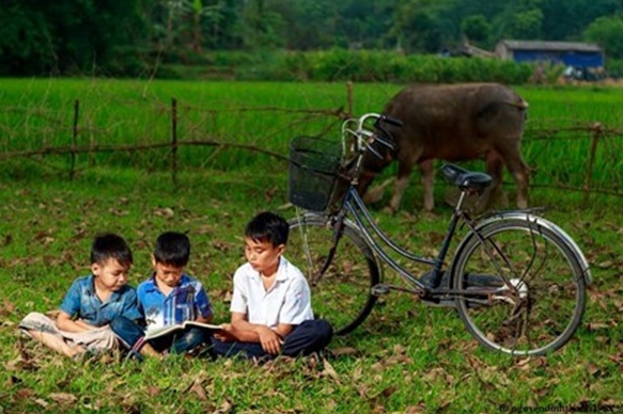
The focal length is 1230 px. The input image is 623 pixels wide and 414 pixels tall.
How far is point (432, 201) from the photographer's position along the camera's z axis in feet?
36.1

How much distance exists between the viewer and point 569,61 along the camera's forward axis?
34853mm

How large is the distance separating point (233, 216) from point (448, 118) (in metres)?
2.15

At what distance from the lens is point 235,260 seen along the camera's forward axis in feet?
26.7

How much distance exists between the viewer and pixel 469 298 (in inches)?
225

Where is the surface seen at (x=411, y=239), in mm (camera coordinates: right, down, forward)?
(753, 244, 9248)

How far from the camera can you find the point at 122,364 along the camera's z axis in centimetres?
526

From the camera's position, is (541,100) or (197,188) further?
(541,100)

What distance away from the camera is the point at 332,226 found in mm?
6121

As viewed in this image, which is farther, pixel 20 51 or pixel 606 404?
pixel 20 51

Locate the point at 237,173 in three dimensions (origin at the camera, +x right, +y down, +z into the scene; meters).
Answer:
(-0.71, -0.32, 11.92)

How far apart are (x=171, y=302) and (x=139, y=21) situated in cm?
3308

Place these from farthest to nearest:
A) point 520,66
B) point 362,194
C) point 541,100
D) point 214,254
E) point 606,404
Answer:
1. point 520,66
2. point 541,100
3. point 362,194
4. point 214,254
5. point 606,404

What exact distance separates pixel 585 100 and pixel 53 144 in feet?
23.5

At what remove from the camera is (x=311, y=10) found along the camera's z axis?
63719mm

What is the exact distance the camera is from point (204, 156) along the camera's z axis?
12480mm

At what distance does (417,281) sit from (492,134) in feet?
16.6

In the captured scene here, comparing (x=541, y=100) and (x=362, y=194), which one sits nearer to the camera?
(x=362, y=194)

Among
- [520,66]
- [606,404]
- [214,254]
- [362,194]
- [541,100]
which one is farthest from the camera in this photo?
[520,66]

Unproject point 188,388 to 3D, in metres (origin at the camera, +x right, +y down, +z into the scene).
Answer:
(-0.49, 0.72, 4.89)

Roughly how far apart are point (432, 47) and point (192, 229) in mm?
41321

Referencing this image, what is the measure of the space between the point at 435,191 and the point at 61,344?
21.8 ft

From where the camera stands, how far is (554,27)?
113 feet
